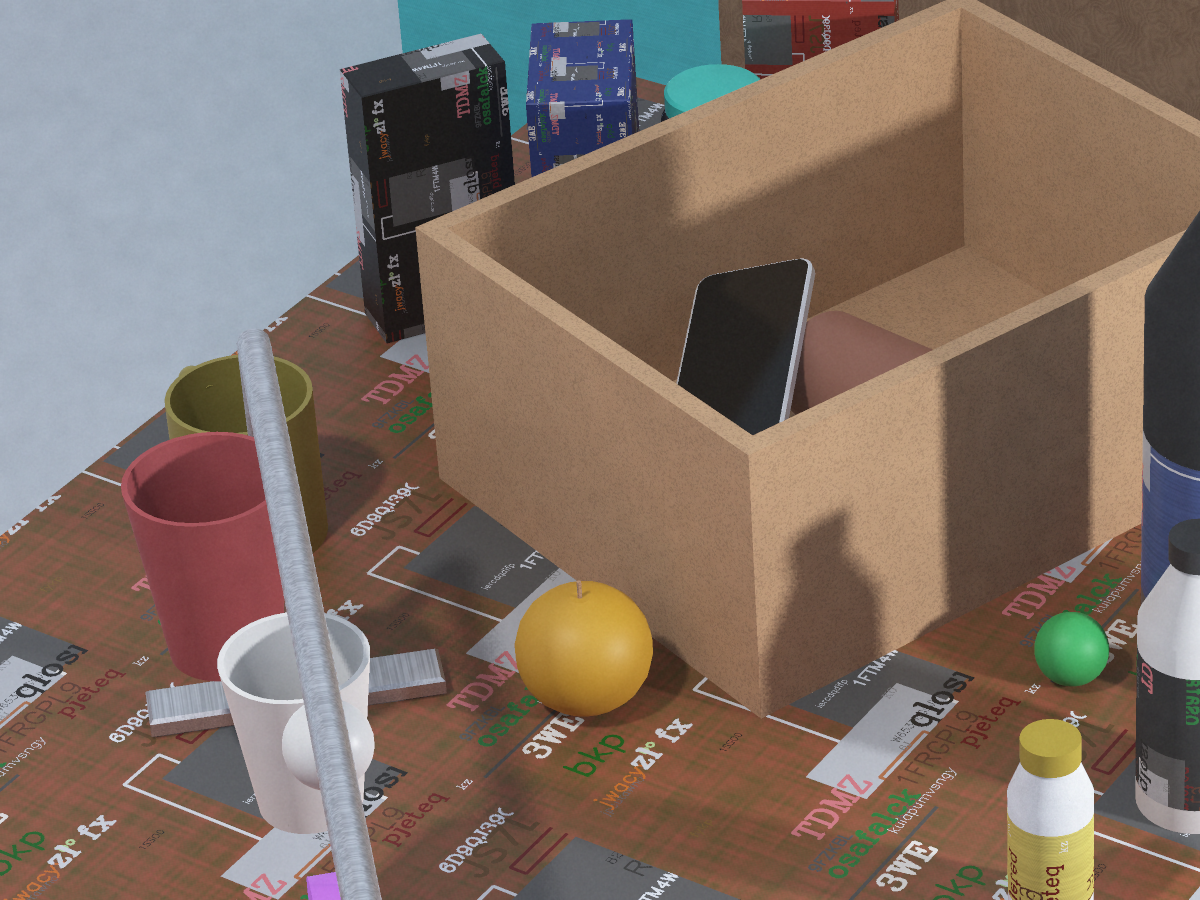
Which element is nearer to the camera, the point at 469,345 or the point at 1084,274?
the point at 469,345

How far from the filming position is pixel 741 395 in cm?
250.8

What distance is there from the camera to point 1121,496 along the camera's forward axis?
247.4 centimetres

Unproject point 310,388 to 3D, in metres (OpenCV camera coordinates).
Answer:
(-0.162, -0.034, 2.487)

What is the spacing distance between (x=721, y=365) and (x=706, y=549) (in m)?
0.211

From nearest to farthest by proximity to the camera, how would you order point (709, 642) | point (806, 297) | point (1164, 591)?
1. point (1164, 591)
2. point (709, 642)
3. point (806, 297)

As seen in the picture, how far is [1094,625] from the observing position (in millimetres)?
2360

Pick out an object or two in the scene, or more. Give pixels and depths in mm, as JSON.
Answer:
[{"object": "bottle", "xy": [1050, 817], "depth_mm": 2165}, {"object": "box", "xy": [420, 160], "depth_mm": 2637}]

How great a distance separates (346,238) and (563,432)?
5.114 ft

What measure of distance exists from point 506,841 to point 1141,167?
1.899ft

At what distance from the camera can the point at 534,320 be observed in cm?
240.6

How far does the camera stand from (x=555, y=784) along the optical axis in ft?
7.653

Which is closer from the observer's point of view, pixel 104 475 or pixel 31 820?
pixel 31 820

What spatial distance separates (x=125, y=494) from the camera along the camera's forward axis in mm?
2253

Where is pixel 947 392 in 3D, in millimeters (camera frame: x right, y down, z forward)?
(183, -30, 2346)

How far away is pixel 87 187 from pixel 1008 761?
1909 millimetres

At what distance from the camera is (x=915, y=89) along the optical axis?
8.717 feet

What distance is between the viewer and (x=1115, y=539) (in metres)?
2.485
